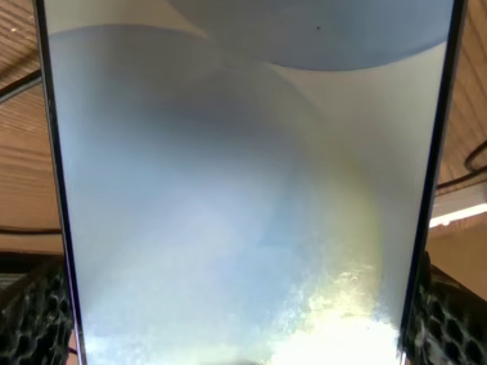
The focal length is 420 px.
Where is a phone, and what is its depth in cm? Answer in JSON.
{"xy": [251, 48], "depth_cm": 6.9}
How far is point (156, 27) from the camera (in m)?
0.068
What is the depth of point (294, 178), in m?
0.078
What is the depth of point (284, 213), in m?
0.081
